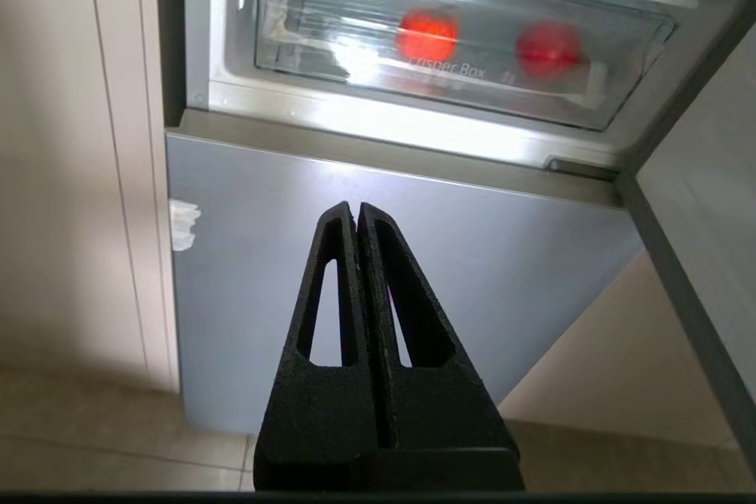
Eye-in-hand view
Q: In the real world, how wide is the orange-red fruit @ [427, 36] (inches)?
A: 2.7
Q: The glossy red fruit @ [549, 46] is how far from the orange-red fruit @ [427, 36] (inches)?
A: 5.6
